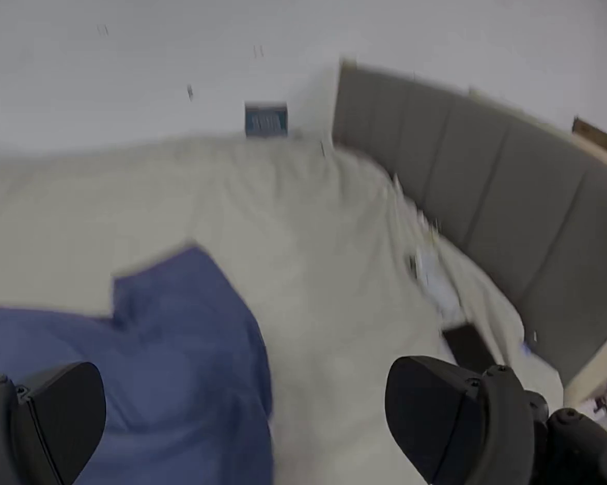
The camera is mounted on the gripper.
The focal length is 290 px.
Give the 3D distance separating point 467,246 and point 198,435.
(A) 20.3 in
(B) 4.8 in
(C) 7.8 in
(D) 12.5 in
A
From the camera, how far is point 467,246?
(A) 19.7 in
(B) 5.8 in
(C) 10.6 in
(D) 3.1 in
A
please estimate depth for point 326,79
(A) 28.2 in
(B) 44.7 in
B
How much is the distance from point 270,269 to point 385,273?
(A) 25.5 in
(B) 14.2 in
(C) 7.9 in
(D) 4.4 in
C
